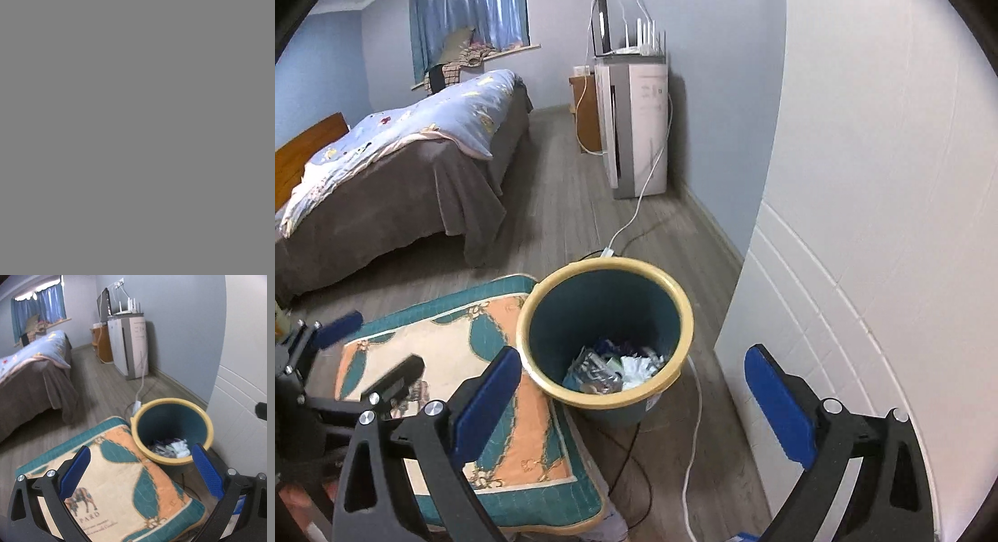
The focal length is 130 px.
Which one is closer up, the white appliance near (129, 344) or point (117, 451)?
point (117, 451)
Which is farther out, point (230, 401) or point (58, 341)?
point (58, 341)
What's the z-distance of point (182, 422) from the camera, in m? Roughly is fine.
0.49
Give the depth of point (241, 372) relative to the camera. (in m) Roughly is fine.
0.28
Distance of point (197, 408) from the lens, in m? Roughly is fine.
0.40
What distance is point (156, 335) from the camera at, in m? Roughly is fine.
0.89
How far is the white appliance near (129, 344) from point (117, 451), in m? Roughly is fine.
0.87
